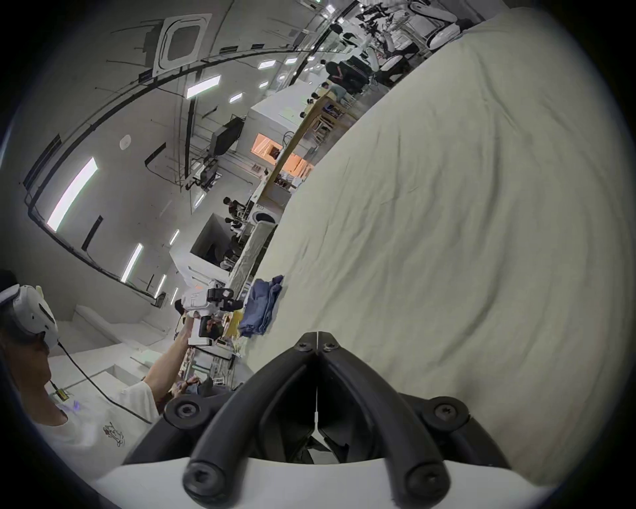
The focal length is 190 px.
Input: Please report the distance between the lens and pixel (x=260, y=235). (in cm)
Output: 215.5
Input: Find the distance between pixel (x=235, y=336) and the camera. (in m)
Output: 0.814
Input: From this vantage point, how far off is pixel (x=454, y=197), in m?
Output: 0.165
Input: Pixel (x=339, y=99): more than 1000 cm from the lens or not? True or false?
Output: False
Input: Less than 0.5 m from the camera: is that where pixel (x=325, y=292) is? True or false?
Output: True
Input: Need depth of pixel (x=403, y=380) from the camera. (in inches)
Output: 5.1
